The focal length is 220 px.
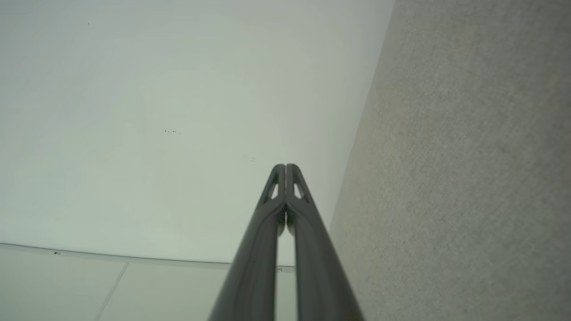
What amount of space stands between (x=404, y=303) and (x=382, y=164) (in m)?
0.158

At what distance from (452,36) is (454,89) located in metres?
0.046

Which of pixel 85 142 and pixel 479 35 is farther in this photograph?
pixel 85 142

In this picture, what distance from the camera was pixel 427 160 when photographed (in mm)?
199

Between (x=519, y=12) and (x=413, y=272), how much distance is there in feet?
0.728

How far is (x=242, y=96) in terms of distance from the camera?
56.5 centimetres

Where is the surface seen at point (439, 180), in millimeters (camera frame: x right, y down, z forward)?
(134, 20, 183)

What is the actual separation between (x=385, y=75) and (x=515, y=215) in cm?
22.9

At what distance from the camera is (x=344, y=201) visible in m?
0.457

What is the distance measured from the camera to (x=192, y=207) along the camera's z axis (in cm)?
73.9

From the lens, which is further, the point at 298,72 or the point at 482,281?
the point at 298,72

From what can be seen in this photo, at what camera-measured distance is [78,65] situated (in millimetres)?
510

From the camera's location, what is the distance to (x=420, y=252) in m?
0.202

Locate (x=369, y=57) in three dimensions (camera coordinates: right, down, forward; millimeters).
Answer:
(203, -237, 509)

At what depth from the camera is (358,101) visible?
22.56 inches

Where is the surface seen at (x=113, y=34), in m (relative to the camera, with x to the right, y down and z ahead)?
(-0.387, -0.282, 0.480)

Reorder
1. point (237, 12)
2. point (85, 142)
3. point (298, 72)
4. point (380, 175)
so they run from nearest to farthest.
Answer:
point (380, 175)
point (237, 12)
point (298, 72)
point (85, 142)

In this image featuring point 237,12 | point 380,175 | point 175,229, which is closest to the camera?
point 380,175

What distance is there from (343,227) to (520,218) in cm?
34.4

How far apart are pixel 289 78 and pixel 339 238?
399 mm

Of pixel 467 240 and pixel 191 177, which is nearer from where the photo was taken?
pixel 467 240

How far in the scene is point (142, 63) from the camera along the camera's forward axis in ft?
1.688

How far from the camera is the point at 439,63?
0.188 metres
